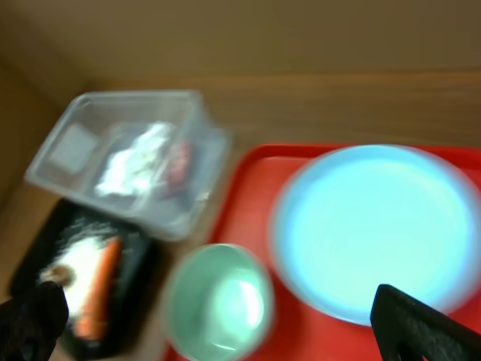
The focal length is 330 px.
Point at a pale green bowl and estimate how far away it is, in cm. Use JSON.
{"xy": [217, 301], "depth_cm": 37.5}
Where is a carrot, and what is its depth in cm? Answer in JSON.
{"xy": [91, 322], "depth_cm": 41.5}
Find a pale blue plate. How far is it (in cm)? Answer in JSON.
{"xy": [383, 221], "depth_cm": 32.6}
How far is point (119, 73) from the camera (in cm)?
75.3
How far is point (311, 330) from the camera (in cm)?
31.4
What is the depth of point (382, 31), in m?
0.366
